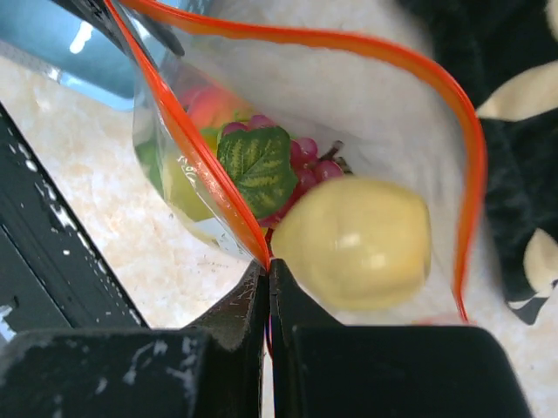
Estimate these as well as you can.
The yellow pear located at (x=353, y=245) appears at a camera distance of 155 mm.
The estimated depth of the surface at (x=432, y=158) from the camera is 378 mm.
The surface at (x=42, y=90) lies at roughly 339 mm from the camera.
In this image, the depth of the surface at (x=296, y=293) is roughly 96 mm.
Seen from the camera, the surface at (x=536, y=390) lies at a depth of 416 mm.
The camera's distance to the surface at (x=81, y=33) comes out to 329 mm.
